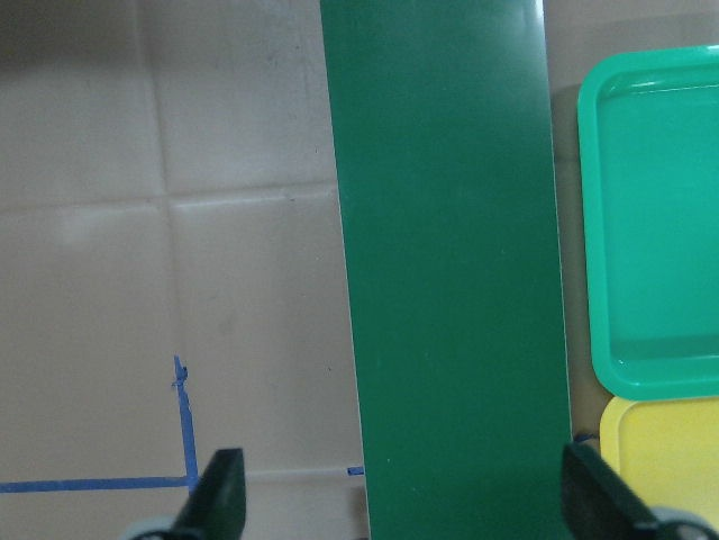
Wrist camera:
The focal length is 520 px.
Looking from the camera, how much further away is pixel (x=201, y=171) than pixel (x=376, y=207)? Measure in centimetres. about 7.9 cm
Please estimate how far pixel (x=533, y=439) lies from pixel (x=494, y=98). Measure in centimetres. about 23.8 cm
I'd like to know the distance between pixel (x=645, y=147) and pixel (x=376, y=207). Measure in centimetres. about 22.9 cm
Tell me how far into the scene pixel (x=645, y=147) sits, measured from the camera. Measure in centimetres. about 41.4 cm
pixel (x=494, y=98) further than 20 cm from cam yes
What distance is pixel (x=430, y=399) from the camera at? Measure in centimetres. about 36.8 cm
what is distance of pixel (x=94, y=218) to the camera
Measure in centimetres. about 44.6 cm
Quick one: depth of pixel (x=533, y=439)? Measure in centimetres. about 36.7 cm
